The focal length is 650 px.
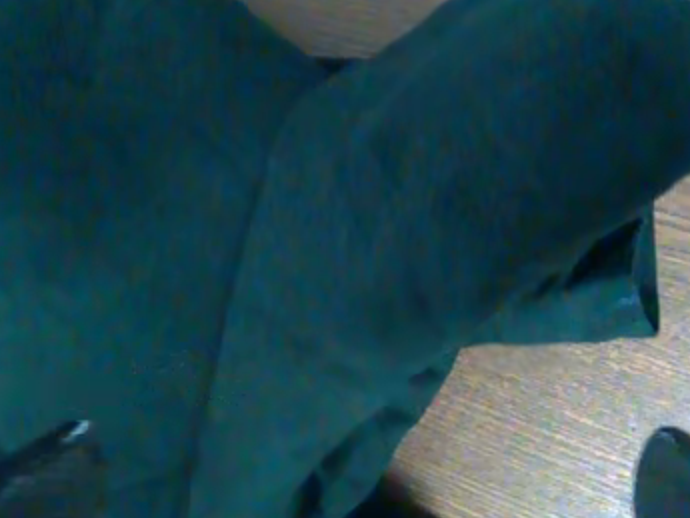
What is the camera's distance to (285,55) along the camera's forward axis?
0.788ft

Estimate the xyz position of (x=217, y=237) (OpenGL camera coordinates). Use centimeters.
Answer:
(-4.7, 0.8, -24.4)

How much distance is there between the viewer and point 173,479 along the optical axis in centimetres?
25.8

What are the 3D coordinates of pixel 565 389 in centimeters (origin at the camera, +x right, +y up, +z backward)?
(7.2, -4.2, -21.2)

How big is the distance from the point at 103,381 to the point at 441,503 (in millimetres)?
142

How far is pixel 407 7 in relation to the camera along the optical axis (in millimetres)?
235

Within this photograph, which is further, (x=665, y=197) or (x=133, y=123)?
(x=133, y=123)

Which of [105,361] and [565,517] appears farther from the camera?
[105,361]

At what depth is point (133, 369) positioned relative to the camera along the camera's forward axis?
0.261 m

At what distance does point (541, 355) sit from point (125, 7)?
209 millimetres

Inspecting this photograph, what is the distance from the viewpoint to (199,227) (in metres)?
0.248

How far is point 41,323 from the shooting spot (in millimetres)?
281

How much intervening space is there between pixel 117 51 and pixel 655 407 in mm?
238

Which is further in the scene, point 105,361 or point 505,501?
point 105,361

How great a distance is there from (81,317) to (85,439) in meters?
0.193

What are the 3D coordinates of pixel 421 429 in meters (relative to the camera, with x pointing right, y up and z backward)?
(0.027, -0.060, -0.233)

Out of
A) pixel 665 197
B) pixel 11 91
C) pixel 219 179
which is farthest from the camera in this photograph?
pixel 11 91

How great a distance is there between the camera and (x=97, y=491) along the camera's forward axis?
0.097m

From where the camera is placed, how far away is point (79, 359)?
0.899ft

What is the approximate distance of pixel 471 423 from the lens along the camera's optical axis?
0.739 ft

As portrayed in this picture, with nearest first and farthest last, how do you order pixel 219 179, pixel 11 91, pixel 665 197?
pixel 665 197, pixel 219 179, pixel 11 91

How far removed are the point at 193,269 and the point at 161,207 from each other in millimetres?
29
